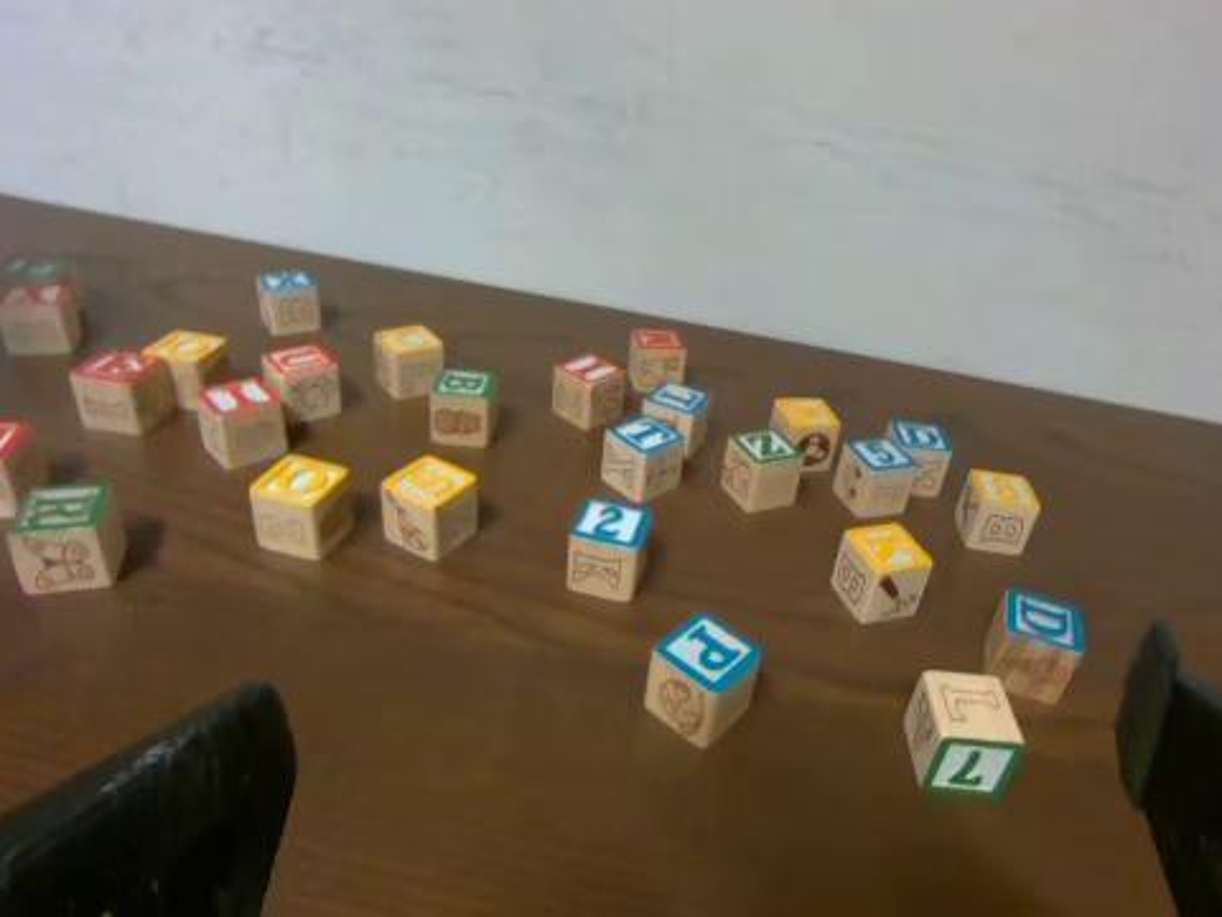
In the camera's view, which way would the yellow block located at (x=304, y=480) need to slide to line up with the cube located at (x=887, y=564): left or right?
right

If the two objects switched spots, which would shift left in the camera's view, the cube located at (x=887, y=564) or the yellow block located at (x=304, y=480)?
the cube

